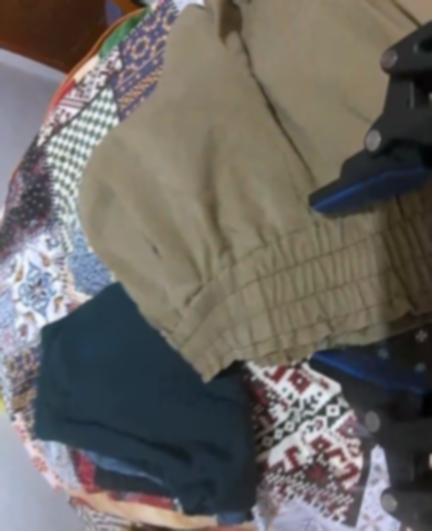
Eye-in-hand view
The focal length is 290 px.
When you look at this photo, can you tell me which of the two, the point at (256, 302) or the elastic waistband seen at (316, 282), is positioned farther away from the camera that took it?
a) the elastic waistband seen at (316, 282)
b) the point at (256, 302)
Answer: b
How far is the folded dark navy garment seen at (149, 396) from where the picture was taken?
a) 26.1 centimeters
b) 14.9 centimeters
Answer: a
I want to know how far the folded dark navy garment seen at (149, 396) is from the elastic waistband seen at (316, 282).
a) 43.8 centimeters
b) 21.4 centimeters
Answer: b
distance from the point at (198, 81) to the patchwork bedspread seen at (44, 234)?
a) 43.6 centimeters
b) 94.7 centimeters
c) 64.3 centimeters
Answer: a
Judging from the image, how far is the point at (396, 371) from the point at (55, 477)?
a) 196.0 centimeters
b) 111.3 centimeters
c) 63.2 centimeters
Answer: c
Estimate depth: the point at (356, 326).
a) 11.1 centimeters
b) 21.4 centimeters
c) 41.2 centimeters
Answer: a
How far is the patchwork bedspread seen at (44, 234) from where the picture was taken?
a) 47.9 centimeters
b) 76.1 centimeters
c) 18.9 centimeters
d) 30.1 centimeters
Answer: a
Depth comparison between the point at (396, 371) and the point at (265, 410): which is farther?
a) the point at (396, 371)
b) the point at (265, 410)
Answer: b
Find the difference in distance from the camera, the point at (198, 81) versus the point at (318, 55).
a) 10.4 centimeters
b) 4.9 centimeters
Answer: b
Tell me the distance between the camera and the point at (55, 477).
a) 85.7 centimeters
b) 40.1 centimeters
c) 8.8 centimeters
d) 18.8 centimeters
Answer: b
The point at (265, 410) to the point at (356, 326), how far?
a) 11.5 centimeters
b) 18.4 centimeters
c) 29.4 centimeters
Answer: b
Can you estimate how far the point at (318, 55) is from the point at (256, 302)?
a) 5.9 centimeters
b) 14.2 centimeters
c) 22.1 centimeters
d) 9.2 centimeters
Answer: b
